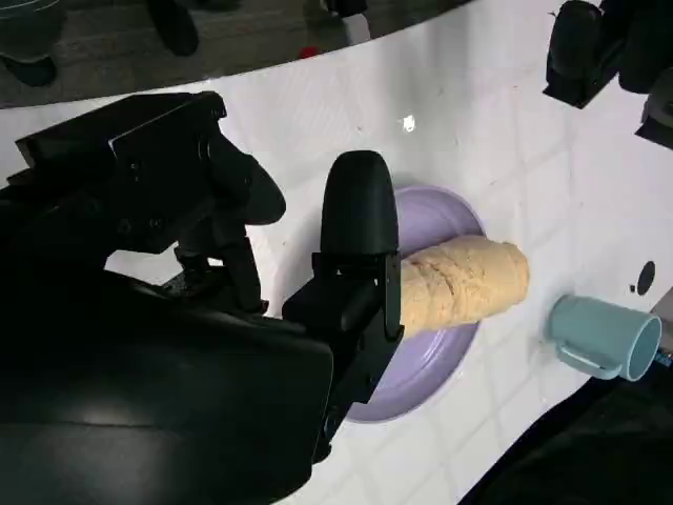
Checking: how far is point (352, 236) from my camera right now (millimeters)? 122 mm.
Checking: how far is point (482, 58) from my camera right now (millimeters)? 368 mm.
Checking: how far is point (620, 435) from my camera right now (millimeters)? 707 mm.
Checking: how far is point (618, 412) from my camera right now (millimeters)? 716 mm.
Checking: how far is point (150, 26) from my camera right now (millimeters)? 806 mm.
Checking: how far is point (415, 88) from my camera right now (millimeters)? 337 mm.
